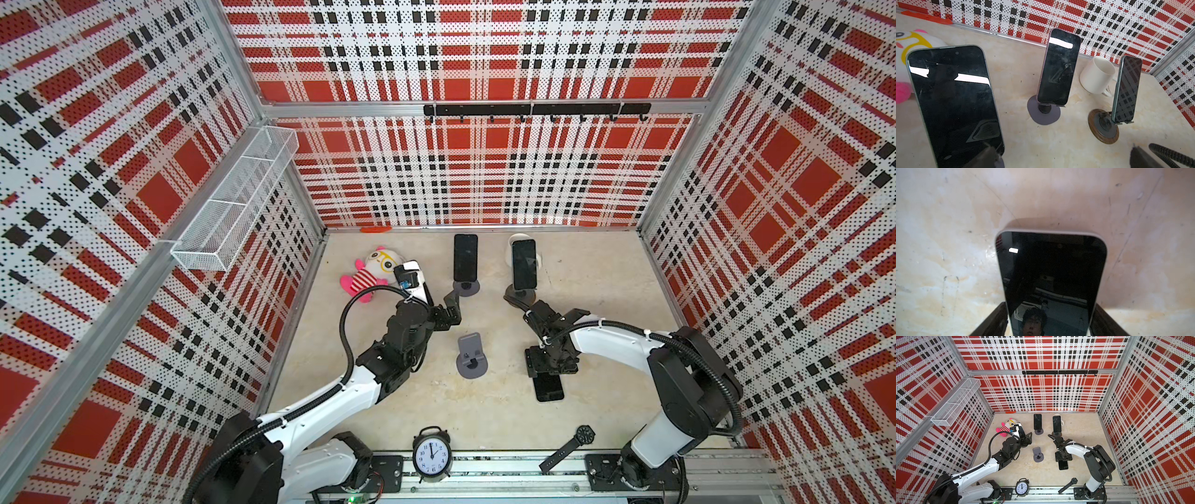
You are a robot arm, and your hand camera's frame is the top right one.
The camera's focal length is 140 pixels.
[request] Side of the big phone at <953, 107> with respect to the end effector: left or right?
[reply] Left, judging by the image.
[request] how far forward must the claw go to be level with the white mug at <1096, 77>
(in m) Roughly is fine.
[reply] Estimated 0.31 m.
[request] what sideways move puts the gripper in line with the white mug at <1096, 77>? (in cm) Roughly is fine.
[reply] It's 10 cm right.
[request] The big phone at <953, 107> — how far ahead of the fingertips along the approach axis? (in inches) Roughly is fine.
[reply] Estimated 3 in.
